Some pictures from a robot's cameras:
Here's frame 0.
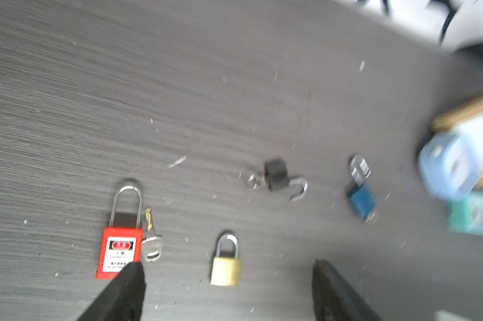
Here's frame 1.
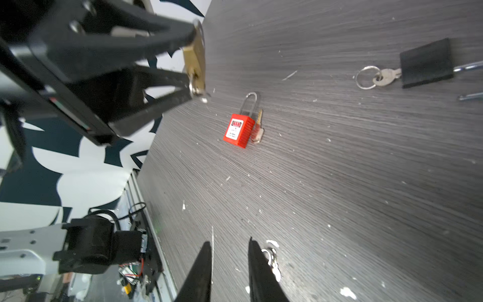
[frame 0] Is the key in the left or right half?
Left.

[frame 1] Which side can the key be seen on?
Right.

